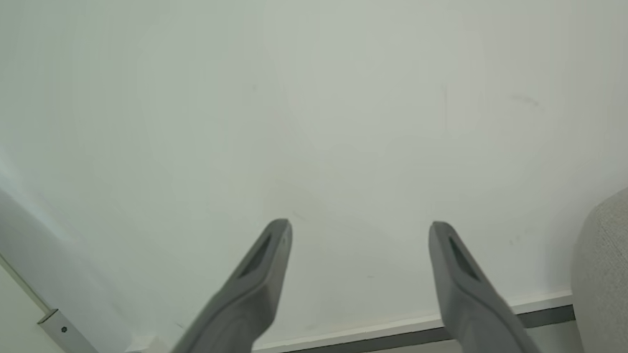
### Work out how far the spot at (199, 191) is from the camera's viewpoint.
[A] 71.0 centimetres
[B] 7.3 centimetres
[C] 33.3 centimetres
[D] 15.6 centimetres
A

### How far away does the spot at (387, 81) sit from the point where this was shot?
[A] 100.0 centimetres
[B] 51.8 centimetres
B

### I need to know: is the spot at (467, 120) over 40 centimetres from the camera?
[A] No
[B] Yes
B

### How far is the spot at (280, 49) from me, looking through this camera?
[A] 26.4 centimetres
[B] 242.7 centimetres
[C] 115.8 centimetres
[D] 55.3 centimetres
D

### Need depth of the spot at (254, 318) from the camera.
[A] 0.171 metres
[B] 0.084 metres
B

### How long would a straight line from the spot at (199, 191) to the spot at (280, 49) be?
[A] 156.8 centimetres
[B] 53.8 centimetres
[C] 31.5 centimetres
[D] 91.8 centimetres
C

